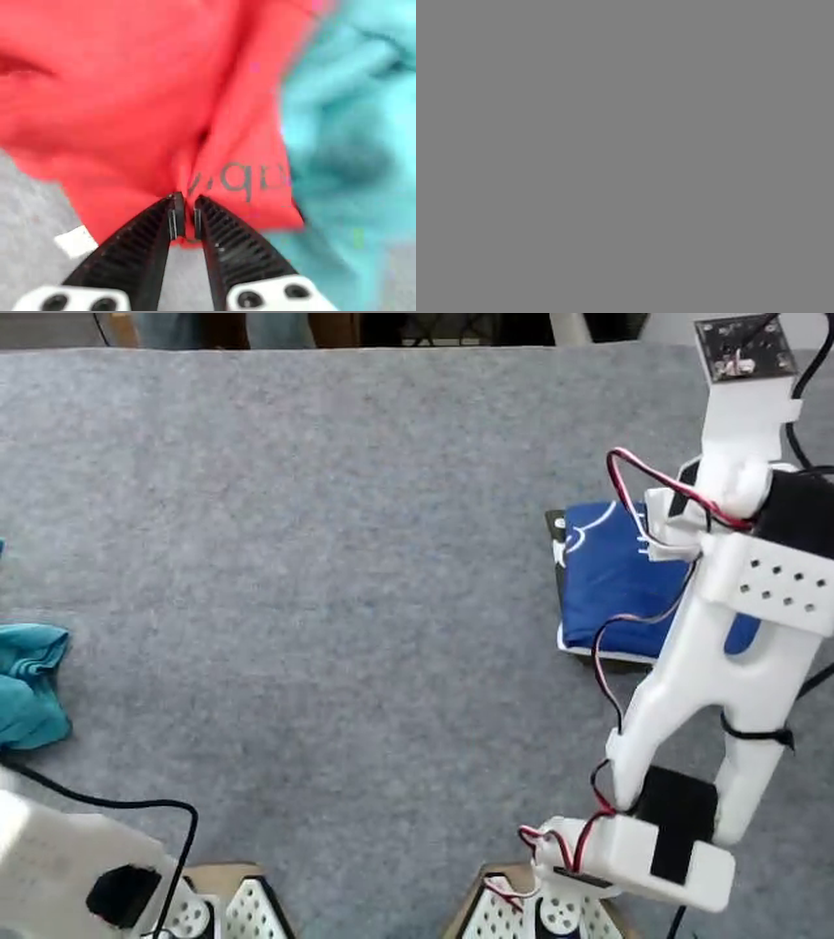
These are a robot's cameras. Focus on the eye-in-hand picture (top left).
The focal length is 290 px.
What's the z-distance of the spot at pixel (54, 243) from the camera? 173 mm
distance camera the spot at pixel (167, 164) 153 mm
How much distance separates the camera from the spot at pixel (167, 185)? 154 mm
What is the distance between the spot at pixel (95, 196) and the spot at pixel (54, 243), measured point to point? 49 mm
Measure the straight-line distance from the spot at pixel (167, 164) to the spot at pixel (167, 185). 11 mm
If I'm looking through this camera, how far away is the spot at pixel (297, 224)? 149 mm
